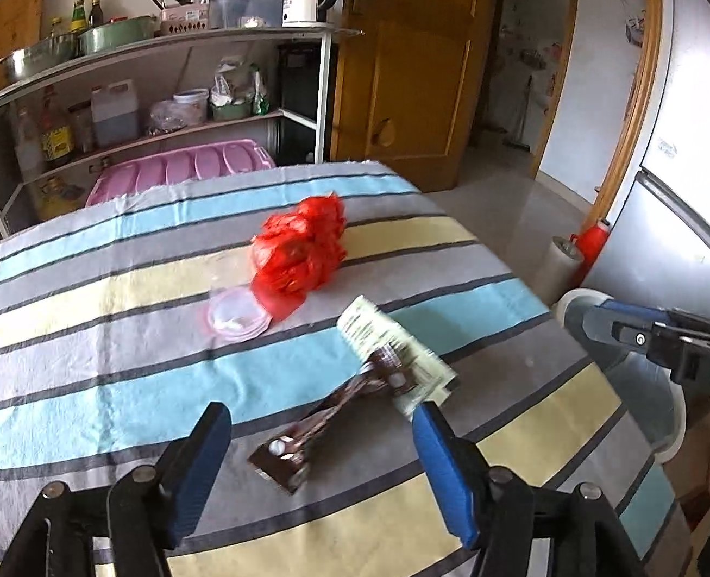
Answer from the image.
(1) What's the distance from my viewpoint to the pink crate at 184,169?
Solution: 81.4 centimetres
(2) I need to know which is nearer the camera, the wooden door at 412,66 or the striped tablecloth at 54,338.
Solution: The striped tablecloth
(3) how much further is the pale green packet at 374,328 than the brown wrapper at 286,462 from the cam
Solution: 5.8 centimetres
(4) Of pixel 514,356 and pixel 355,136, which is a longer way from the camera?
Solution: Pixel 355,136
